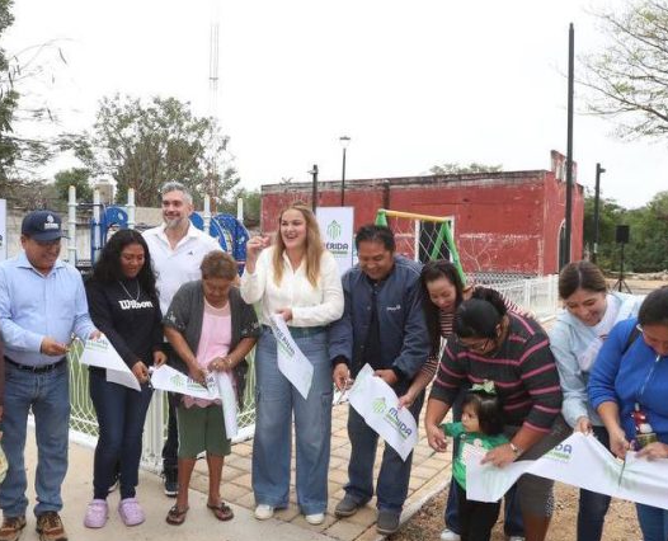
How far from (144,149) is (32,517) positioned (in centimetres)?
2691

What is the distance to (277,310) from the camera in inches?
145

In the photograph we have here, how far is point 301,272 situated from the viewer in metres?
3.69

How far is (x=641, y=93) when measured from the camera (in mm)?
19394

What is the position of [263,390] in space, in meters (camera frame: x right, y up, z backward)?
(-0.42, -0.71, -3.79)

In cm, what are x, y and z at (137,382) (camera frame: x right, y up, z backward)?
(-109, -62, -347)

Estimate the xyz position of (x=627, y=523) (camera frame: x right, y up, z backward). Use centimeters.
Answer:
(175, -152, -400)

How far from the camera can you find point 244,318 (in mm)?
3762

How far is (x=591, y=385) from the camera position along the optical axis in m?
2.79

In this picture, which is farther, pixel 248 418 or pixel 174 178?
pixel 174 178

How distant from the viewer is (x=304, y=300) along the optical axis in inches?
144

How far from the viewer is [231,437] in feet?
12.2

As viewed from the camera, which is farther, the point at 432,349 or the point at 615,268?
the point at 615,268

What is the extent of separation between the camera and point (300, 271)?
12.1 feet

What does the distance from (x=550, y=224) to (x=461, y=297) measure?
71.3 feet

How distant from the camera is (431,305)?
358cm

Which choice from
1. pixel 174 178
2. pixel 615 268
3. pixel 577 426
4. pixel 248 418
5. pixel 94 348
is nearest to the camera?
pixel 577 426

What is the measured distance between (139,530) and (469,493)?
6.16 ft

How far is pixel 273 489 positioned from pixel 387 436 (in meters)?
0.85

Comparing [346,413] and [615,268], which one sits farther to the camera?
[615,268]

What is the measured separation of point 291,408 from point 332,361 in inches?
15.9

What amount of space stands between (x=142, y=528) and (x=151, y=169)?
26.9 metres

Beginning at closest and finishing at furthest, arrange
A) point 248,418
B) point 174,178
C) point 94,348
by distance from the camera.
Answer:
point 94,348 → point 248,418 → point 174,178
